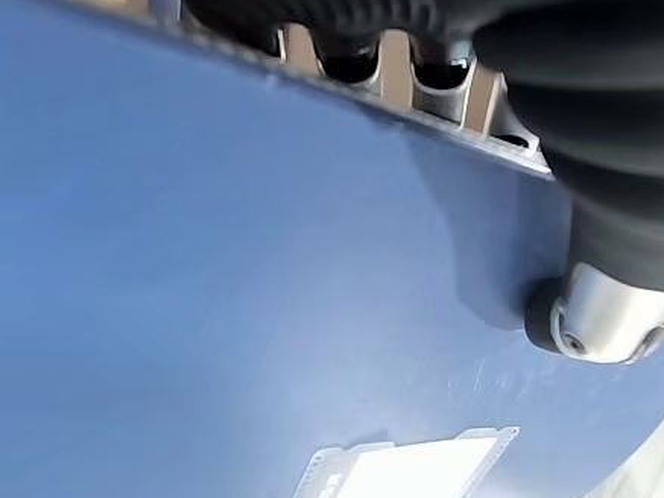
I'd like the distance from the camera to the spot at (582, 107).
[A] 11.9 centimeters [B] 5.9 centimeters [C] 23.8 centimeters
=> [B] 5.9 centimeters
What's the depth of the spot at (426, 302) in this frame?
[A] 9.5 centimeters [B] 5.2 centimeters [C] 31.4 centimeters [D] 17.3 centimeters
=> [A] 9.5 centimeters
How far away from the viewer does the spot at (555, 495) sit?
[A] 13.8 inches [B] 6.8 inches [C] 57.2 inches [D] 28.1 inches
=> [B] 6.8 inches
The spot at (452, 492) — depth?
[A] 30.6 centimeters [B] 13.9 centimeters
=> [B] 13.9 centimeters
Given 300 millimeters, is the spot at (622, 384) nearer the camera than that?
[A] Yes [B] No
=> [A] Yes
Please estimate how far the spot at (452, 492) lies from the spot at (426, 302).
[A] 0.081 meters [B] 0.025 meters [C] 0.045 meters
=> [A] 0.081 meters
